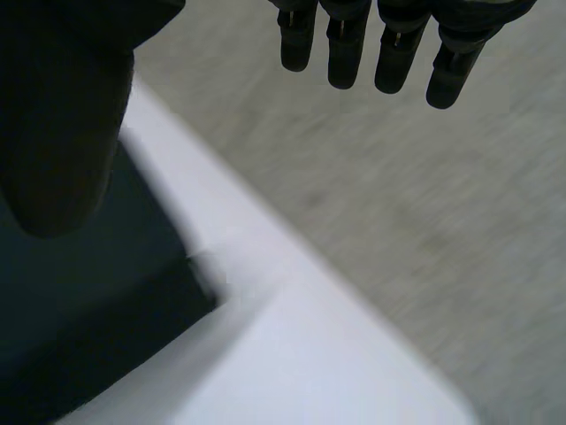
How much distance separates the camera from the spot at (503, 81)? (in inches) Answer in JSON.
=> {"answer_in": 18.4}
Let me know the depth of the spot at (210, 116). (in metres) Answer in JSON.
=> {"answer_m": 0.625}
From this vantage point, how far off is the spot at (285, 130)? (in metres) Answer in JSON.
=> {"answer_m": 0.585}
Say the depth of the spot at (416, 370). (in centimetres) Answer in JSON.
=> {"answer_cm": 54.7}
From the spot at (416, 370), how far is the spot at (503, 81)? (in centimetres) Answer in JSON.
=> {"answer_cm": 44.5}
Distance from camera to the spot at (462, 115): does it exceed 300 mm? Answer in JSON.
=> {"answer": true}
